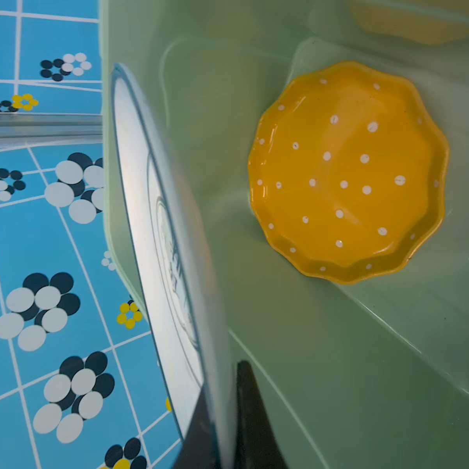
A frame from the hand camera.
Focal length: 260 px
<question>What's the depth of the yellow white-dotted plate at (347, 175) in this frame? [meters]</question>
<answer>0.248</answer>
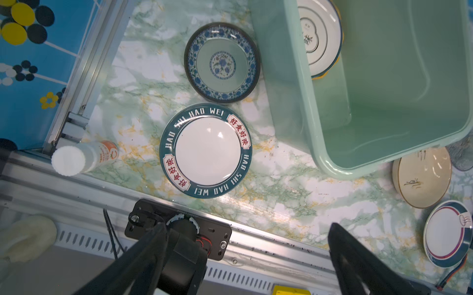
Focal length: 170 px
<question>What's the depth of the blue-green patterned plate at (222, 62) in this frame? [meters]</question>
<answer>0.347</answer>
